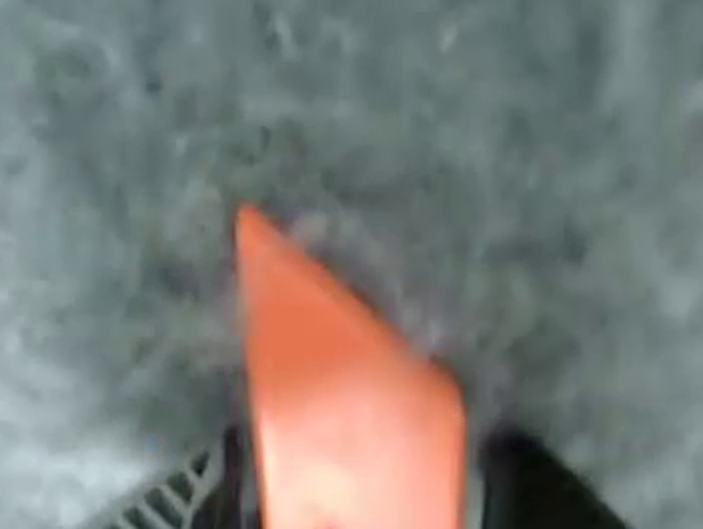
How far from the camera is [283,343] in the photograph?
0.107m

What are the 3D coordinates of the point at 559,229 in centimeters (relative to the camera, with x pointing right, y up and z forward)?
(2.5, 0.4, 11.0)

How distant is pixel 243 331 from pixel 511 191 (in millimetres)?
37

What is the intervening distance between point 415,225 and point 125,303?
37mm

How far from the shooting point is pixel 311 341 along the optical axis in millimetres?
106

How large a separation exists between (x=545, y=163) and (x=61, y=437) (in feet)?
0.230

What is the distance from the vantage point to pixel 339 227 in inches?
4.26

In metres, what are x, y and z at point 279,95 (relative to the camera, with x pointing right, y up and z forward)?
(-0.008, 0.019, 0.103)

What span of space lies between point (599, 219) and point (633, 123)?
1.2cm

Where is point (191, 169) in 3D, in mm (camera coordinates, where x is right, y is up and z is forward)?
(-18, 11, 105)

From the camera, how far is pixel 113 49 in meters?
0.100

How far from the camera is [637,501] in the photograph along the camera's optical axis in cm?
12.4

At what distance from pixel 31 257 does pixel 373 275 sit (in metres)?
0.041

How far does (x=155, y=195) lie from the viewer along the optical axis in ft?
0.347

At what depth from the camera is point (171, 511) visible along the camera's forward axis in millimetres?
105

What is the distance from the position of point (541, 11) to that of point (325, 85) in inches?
0.97

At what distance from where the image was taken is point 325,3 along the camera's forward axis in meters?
0.100

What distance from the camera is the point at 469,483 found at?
0.122m
